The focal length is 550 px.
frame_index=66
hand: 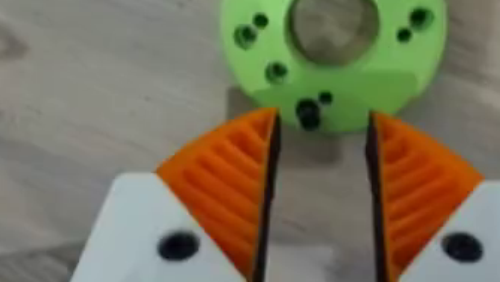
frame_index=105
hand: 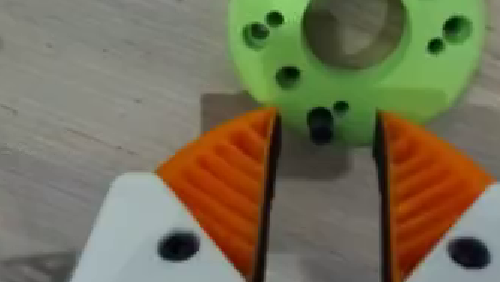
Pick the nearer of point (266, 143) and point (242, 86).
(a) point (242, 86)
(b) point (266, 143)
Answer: (b) point (266, 143)
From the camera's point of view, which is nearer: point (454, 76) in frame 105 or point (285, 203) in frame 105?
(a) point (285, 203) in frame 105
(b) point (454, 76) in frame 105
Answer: (b) point (454, 76) in frame 105
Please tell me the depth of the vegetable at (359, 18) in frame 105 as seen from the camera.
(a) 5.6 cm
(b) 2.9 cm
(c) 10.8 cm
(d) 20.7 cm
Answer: (d) 20.7 cm
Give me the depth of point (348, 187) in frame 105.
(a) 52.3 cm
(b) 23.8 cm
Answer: (b) 23.8 cm
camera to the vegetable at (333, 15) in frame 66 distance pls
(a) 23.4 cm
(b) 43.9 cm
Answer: (a) 23.4 cm
